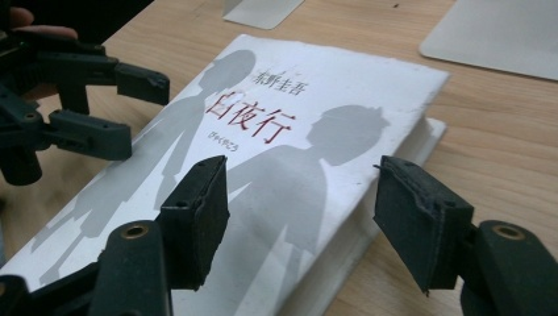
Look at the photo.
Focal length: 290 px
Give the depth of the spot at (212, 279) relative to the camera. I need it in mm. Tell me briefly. The depth of the spot at (212, 279) is 90 millimeters.
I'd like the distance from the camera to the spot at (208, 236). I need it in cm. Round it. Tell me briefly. The distance between the lens and the spot at (208, 236) is 7 centimeters.
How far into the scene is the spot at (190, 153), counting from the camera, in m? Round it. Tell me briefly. Along the camera's viewing axis, the spot at (190, 153) is 0.15 meters out.
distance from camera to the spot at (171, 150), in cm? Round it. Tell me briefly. From the lens, the spot at (171, 150) is about 16 centimeters away.
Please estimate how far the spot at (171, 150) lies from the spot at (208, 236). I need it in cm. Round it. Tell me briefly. The distance from the spot at (171, 150) to the spot at (208, 236) is 10 centimeters.
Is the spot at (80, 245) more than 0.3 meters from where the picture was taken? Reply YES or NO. NO
